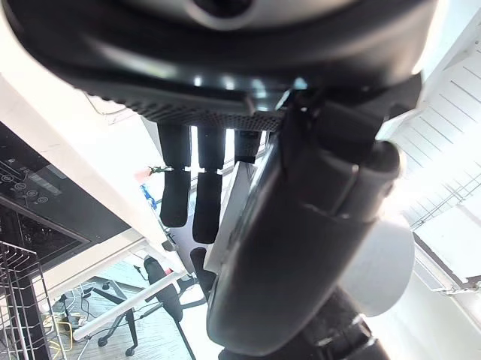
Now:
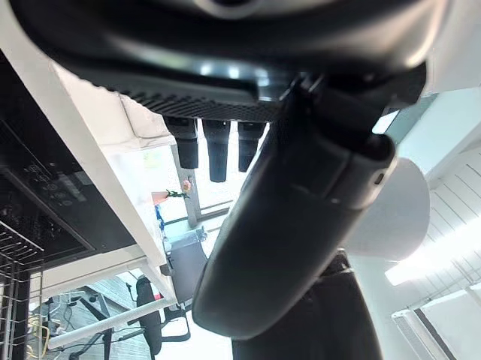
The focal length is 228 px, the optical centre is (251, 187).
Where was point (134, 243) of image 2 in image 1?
[129, 227]
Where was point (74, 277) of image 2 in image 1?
[78, 271]
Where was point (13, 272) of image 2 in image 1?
[11, 281]
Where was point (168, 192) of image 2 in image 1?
[151, 168]
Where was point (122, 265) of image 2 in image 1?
[124, 251]
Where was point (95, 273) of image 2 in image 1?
[98, 263]
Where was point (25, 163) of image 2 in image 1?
out of view
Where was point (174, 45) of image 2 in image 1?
on the gripper
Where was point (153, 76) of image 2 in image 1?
on the gripper
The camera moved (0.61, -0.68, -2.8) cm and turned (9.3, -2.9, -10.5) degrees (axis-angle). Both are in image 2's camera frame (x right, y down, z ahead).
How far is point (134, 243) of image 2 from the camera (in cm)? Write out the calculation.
In image 1: (129, 227)
Lens distortion: small
Corrected for the turn = (129, 227) rotated by (-9.3, 2.9, 10.5) degrees = (131, 242)
Parallax in x = 131 - 134 = -3 px, too small to triangulate
Depth ≈ 72.2 cm
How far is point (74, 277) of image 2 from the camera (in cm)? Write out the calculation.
In image 1: (78, 271)
Lens distortion: small
Corrected for the turn = (78, 271) rotated by (-9.3, 2.9, 10.5) degrees = (69, 278)
Parallax in x = 69 - 74 = -5 px, too small to triangulate
Depth ≈ 74.8 cm
